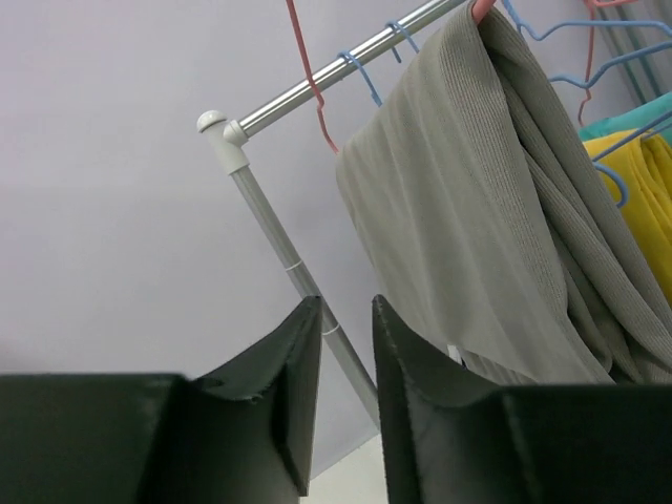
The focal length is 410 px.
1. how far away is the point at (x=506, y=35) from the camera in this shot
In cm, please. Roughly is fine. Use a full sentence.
In this image, the depth of the point at (x=506, y=35) is roughly 14 cm.
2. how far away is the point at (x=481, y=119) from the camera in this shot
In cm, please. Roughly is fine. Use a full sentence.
In this image, the depth of the point at (x=481, y=119) is roughly 14 cm.
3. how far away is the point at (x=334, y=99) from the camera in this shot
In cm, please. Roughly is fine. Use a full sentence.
In this image, the depth of the point at (x=334, y=99) is roughly 60 cm.
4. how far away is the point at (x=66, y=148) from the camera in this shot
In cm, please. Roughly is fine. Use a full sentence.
In this image, the depth of the point at (x=66, y=148) is roughly 56 cm.
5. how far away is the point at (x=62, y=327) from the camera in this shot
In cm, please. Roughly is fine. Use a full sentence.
In this image, the depth of the point at (x=62, y=327) is roughly 60 cm.
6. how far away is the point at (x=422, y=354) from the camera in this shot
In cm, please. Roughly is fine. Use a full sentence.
In this image, the depth of the point at (x=422, y=354) is roughly 9 cm.
